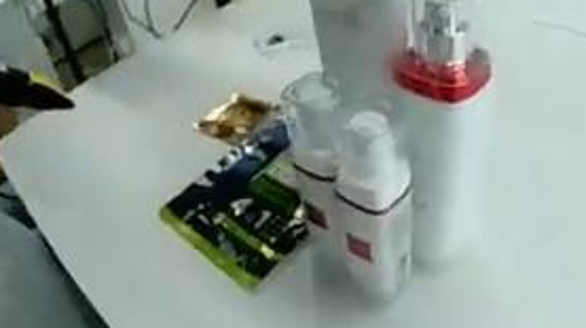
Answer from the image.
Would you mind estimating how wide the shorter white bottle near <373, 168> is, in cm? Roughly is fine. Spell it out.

three centimetres

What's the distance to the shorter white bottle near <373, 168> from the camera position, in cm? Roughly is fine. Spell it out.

eighteen centimetres

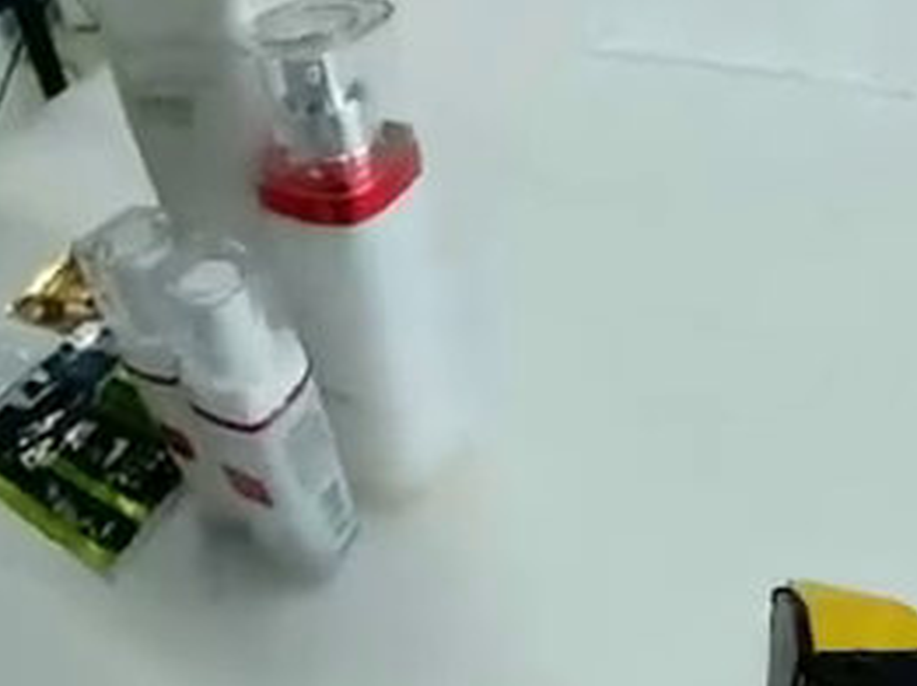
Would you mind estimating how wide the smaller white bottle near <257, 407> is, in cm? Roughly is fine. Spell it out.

three centimetres

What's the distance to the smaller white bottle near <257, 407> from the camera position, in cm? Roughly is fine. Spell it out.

eighteen centimetres

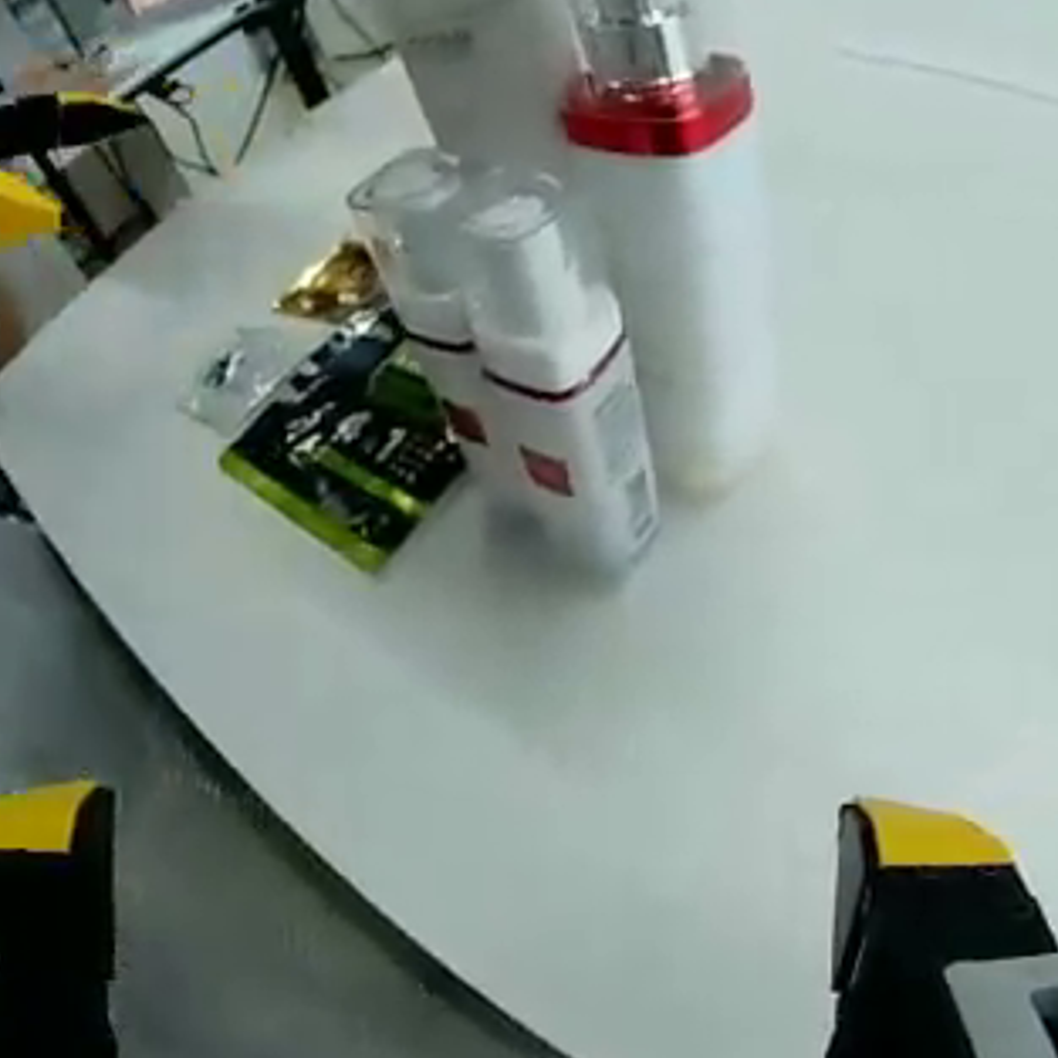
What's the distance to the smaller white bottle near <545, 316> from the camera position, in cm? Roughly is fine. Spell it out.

fourteen centimetres

